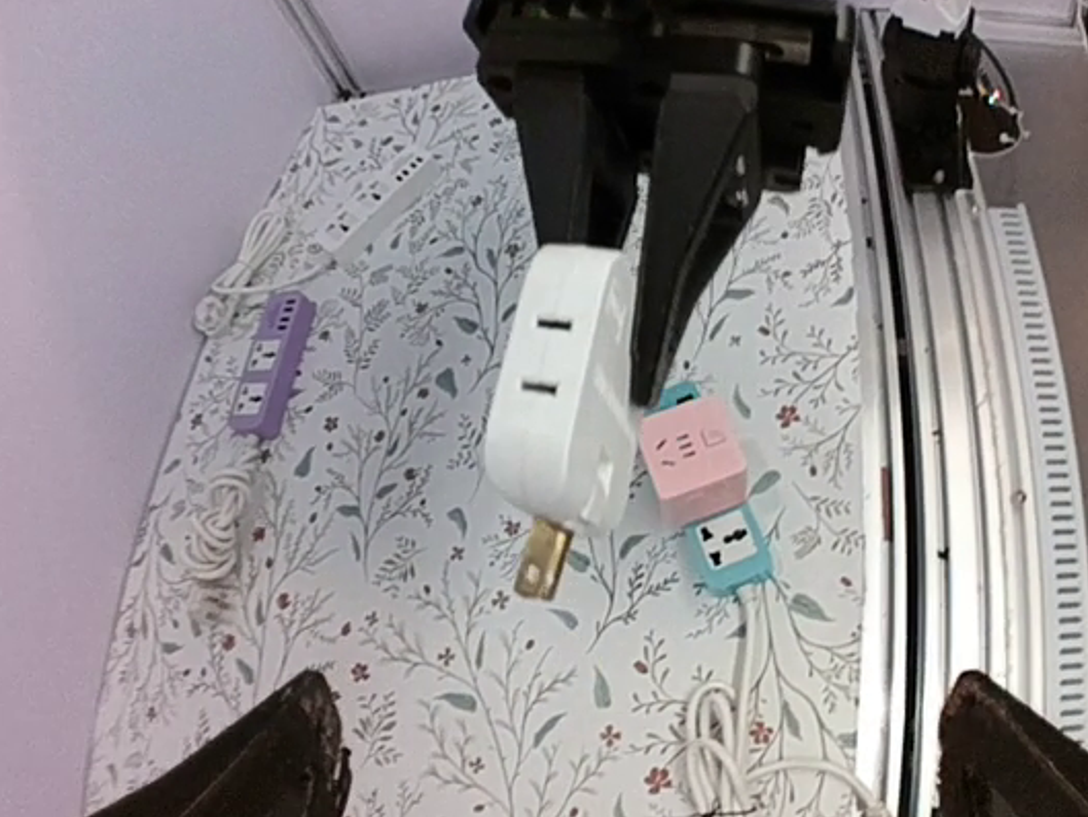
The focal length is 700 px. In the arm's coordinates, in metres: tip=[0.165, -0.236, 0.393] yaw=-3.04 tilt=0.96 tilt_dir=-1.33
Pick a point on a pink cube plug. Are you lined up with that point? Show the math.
Pink cube plug: pixel (696, 464)
Where the gripper would land if lowered straight down: (754, 724)
Offset right in the picture ~ -0.025 m
Offset up in the picture ~ 0.160 m
Picture right, in the arm's axes = (cos(yaw), sin(yaw)) = (cos(-3.04), sin(-3.04)) = (-0.995, -0.101)
Picture up, in the arm's axes = (-sin(yaw), cos(yaw)) = (0.101, -0.995)
Move = offset right * picture right + offset up * picture up = -0.025 * (-0.995, -0.101) + 0.160 * (0.101, -0.995) = (0.041, -0.157) m
Goal = tip + move = (0.165, -0.236) + (0.041, -0.157) = (0.206, -0.393) m
Length of the move = sqrt(0.041**2 + (-0.157)**2) = 0.162 m
Lined up (within 0.02 m)? 0.162 >= 0.02, so no
